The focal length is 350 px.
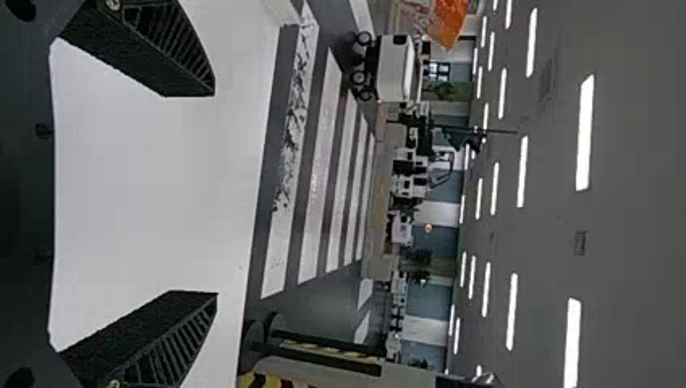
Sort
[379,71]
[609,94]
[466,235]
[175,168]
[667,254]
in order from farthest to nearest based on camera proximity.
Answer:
[466,235], [379,71], [609,94], [667,254], [175,168]

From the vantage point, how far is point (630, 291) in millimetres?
2745

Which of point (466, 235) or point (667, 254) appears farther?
point (466, 235)

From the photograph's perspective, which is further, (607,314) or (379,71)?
(379,71)

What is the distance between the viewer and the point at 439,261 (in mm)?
12991

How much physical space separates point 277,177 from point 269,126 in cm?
38.4

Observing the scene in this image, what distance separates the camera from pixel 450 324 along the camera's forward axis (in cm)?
1259.0

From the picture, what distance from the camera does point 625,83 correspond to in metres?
3.150

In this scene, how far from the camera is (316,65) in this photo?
3079mm

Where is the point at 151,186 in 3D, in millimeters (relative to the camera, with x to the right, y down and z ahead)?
(-222, -7, 393)

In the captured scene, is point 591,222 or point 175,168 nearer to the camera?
point 175,168

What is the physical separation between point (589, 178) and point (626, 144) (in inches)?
26.38

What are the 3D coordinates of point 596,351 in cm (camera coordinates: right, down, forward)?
(222.1, 143.0, 312.2)

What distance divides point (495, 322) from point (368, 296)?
260.0 cm

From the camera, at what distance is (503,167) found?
7.623 m

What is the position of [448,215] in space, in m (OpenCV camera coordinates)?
(3.731, 0.868, 13.059)

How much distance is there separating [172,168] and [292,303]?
2.833 metres

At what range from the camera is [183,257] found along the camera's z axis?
1.501ft

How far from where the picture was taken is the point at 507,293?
20.670 feet

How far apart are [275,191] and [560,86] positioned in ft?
14.112

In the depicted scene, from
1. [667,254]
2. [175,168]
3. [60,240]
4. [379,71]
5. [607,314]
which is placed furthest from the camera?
[379,71]

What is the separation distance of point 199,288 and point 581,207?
4.237 m

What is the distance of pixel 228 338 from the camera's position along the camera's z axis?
58.8 centimetres
